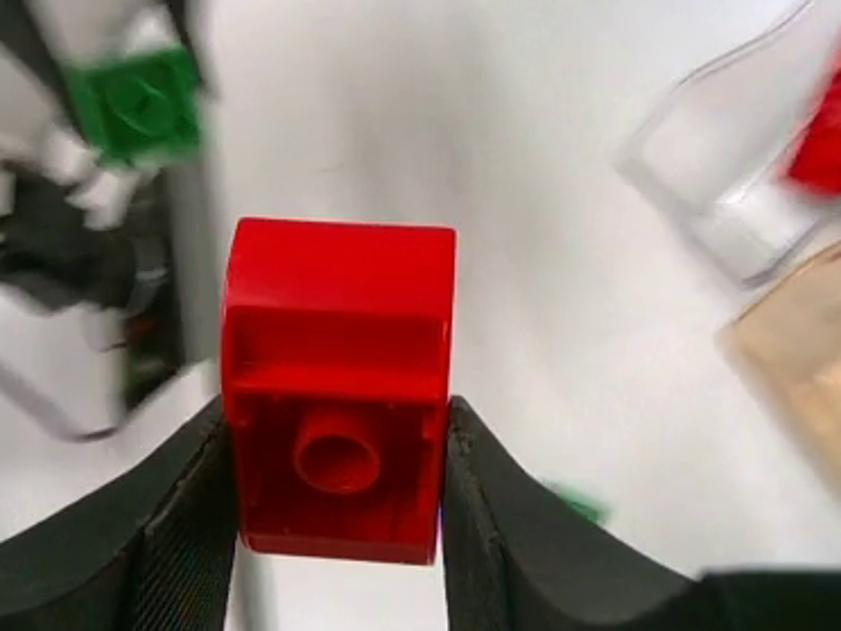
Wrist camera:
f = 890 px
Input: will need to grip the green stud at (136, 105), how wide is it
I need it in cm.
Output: roughly 3.4 centimeters
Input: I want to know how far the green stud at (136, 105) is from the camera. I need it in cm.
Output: roughly 26.0 centimeters
